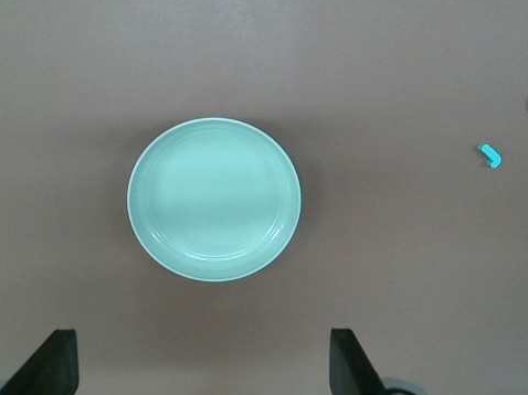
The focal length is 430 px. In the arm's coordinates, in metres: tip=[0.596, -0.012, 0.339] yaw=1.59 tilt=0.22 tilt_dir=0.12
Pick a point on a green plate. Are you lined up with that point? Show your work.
Green plate: at (214, 185)
Going straight down, the gripper lands at: (215, 142)
Error right in the image ≈ -0.003 m
Error up in the image ≈ -0.052 m
Image right, in the arm's axes = (cos(yaw), sin(yaw)) = (cos(1.59), sin(1.59)) = (-0.019, 1.000)
Image up, in the arm's axes = (-sin(yaw), cos(yaw)) = (-1.000, -0.019)
Move = error right * image right + error up * image up = -0.003 * (-0.019, 1.000) + (-0.052) * (-1.000, -0.019) = (0.052, -0.002) m
Goal = tip + move = (0.596, -0.012) + (0.052, -0.002) = (0.648, -0.014) m
Length of the move = sqrt(0.052^2 + (-0.002)^2) = 0.052 m
Lined up (within 0.02 m)? 0.052 >= 0.02, so no
